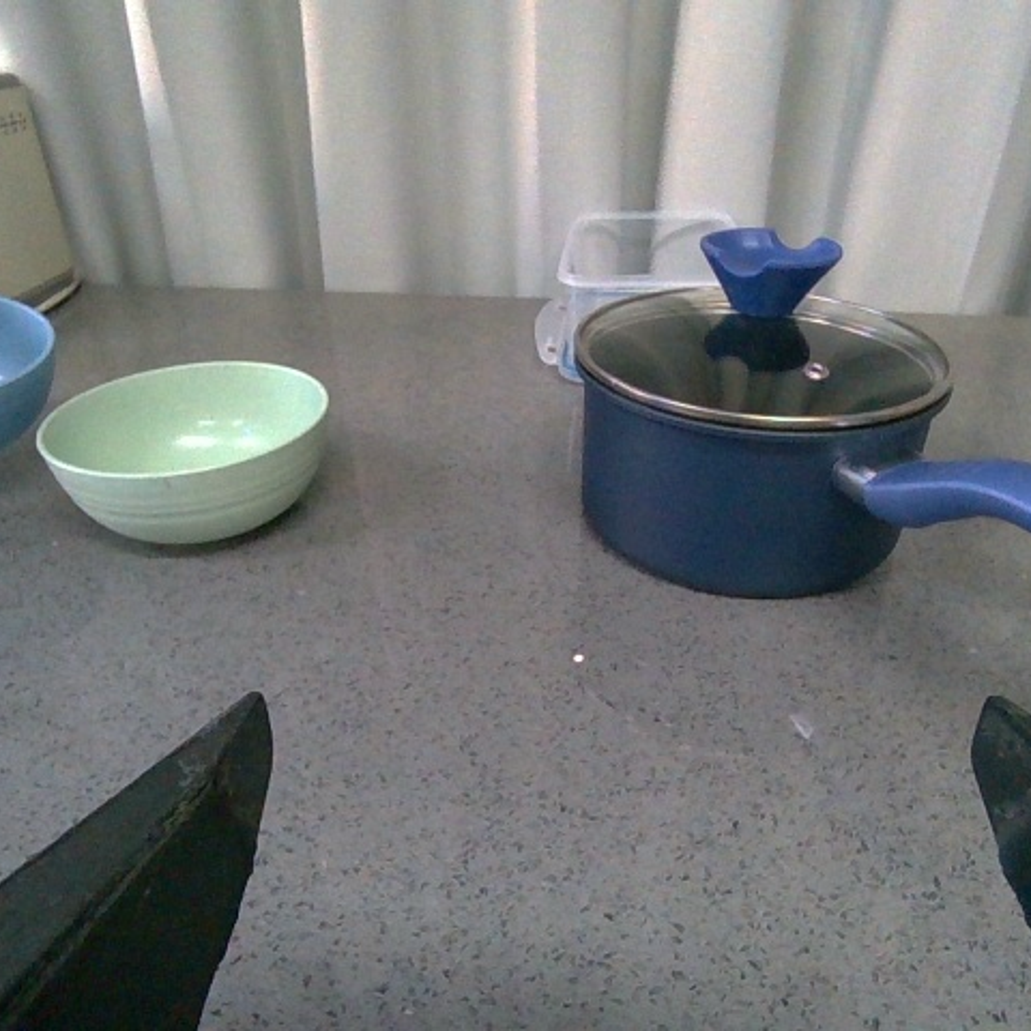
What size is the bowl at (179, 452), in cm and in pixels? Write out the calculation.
True size ≈ 12.2 cm
Opposite edges: (39, 452), (321, 452)
Size in the image = 321 - 39 = 282 px
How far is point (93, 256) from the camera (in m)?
0.79
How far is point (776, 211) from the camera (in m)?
0.72
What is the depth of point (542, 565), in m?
0.40
